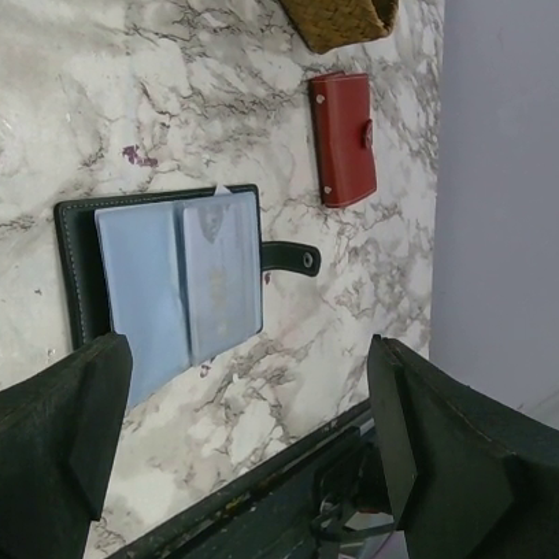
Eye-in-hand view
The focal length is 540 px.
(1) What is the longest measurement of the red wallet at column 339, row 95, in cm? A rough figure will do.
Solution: 11 centimetres
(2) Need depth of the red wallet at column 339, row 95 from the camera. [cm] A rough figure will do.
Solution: 43 centimetres
